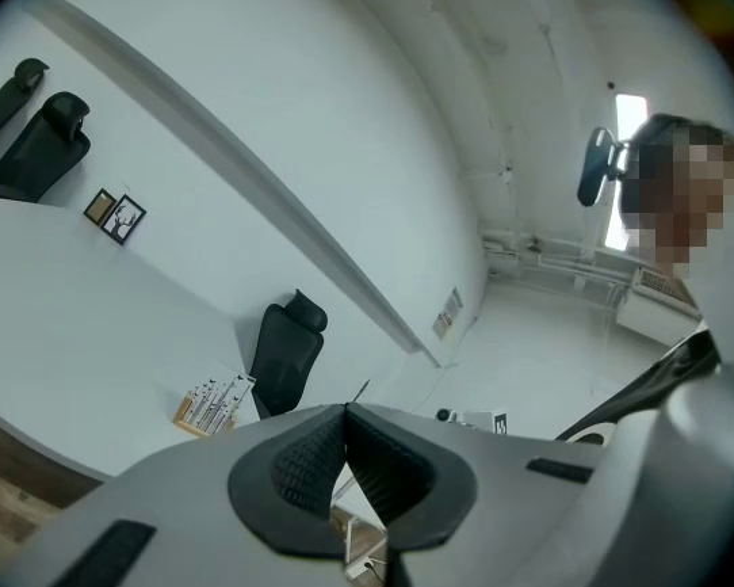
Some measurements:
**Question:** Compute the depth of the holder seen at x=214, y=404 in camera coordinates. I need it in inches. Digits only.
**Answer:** 10.7

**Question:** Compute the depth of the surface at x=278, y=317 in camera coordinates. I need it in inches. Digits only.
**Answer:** 39.3

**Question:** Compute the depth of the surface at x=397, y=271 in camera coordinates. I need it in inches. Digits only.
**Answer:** 59.1

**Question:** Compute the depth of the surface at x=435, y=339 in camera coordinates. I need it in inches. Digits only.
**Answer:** 83.1

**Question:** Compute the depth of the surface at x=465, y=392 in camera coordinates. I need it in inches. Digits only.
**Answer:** 83.3

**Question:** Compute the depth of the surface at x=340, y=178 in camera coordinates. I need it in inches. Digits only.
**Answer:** 41.8

